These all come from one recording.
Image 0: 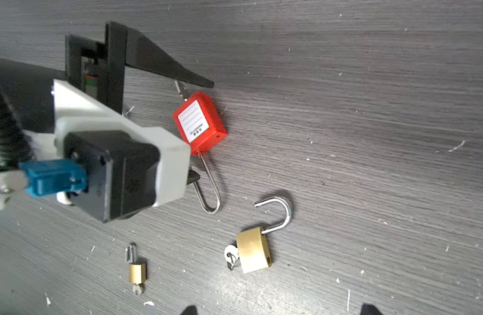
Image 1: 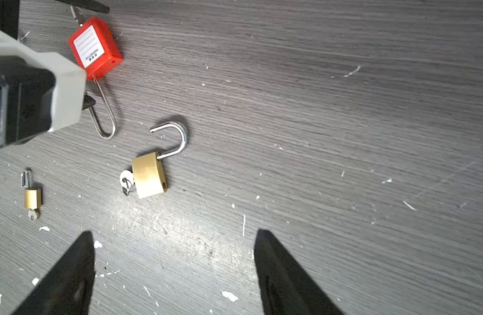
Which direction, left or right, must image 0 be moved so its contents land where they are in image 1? left
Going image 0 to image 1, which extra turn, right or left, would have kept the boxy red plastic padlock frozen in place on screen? left
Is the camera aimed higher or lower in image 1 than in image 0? lower
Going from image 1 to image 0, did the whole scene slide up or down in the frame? down
